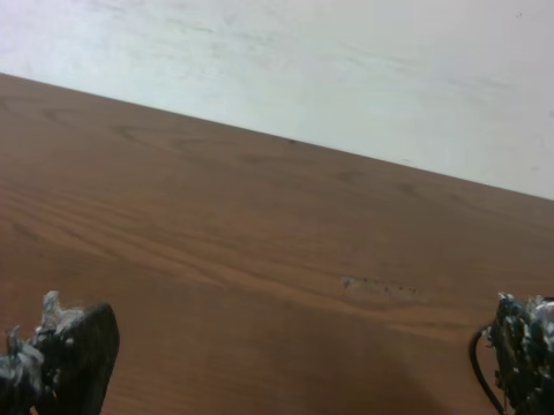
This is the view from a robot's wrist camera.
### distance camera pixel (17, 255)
12.8 inches

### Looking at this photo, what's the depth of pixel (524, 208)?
20.6 inches

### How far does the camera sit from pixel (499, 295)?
14.2 inches

